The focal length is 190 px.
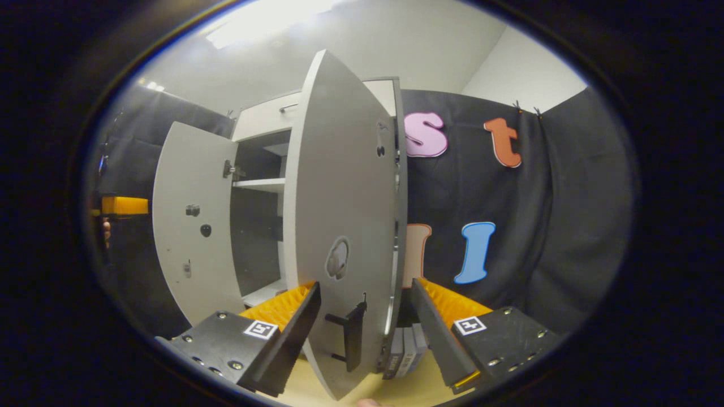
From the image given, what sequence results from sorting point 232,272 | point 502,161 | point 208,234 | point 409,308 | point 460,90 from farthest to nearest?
point 460,90 → point 409,308 → point 502,161 → point 232,272 → point 208,234

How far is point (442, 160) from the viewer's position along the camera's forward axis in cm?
63.5

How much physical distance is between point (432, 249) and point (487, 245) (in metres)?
0.245

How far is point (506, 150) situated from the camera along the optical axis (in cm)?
56.6

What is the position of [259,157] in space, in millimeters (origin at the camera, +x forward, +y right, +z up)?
(590, -394, 215)

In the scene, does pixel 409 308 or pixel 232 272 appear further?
pixel 409 308

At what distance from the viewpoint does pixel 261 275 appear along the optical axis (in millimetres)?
601

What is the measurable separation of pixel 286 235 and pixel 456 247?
0.679 metres

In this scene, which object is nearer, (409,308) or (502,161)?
(502,161)

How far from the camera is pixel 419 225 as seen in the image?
65.8cm

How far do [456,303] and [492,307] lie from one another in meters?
0.895

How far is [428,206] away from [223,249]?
726 millimetres

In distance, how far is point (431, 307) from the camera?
0.310ft

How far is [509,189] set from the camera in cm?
57.5

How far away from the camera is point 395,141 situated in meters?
0.374

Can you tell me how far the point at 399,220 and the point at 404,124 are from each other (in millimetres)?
240

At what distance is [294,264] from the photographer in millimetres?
125

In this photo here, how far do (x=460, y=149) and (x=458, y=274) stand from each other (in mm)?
578

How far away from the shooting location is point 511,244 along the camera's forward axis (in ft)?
1.889

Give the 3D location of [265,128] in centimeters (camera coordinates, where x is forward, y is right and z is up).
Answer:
(42.0, -28.0, 25.9)

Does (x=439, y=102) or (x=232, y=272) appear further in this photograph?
(x=439, y=102)

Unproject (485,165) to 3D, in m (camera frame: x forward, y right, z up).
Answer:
(0.595, 0.495, 0.193)

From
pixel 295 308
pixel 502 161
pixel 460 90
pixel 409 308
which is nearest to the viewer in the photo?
pixel 295 308
